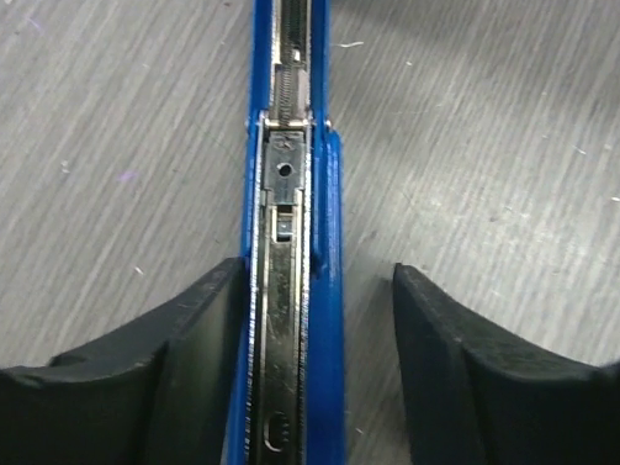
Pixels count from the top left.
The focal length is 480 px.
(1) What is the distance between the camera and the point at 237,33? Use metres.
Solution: Around 0.179 metres.
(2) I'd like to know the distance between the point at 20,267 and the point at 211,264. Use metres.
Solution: Around 0.068 metres.
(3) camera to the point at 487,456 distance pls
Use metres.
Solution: Around 0.063 metres.
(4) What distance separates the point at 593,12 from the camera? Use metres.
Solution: Around 0.169 metres.
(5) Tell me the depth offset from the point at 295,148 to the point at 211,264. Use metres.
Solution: Around 0.023 metres.
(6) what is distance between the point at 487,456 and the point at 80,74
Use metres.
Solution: Around 0.184 metres.
